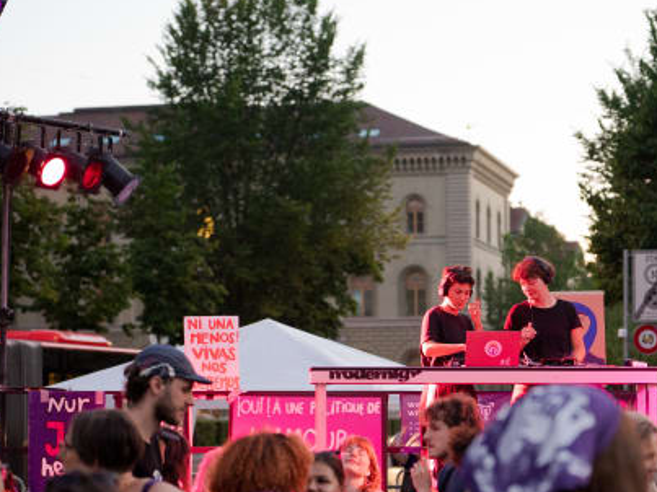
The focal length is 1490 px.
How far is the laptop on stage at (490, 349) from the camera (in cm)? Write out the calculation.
Opposite edges: (465, 349), (522, 348)
Real size: about 36.3 cm
Apparent size = sqrt((522 - 465)^2 + (349 - 348)^2) = 57 px
Distance from the camera = focal length * real size / apparent size = 1490 * 36.3 / 57 = 948.9 cm
